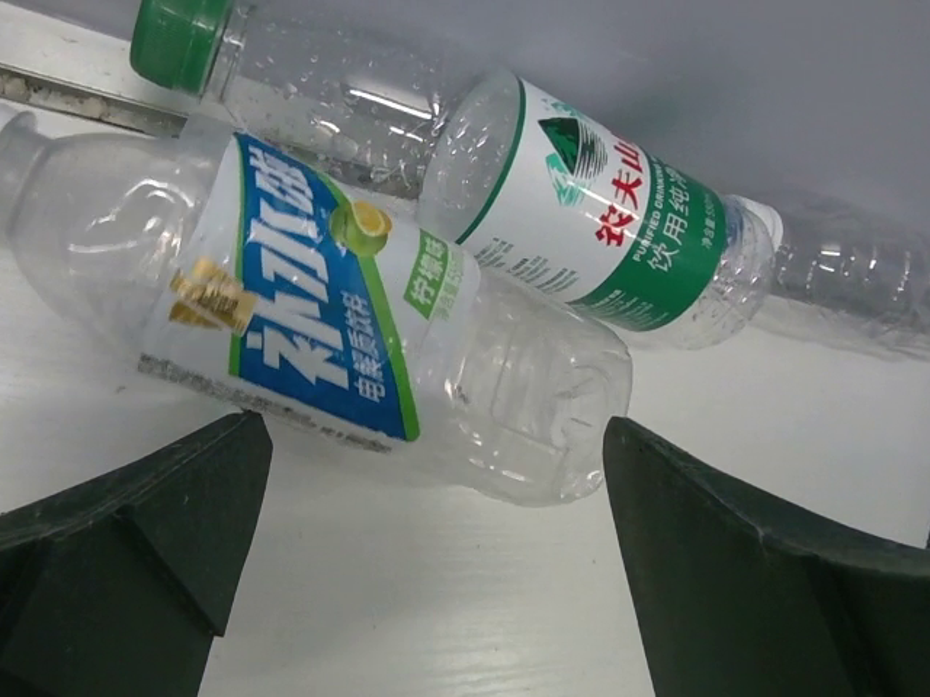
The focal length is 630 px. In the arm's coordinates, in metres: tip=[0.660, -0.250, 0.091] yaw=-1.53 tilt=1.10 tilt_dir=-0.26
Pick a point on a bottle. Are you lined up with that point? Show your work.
Bottle: at (266, 291)
Spot straight below the gripper: (408, 426)
Gap right in the image ≈ -0.038 m
Gap up in the image ≈ 0.031 m
Image right, in the arm's axes = (cos(yaw), sin(yaw)) = (cos(-1.53), sin(-1.53)) = (0.041, -0.999)
Image up, in the arm's axes = (-sin(yaw), cos(yaw)) = (0.999, 0.041)
Move = gap right × image right + gap up × image up = -0.038 × (0.041, -0.999) + 0.031 × (0.999, 0.041) = (0.029, 0.039) m
Goal = tip + move = (0.660, -0.250) + (0.029, 0.039) = (0.689, -0.211) m
Distance to move = √(0.029² + 0.039²) = 0.049 m
Lined up (within 0.02 m)? 0.049 ≥ 0.02, so no
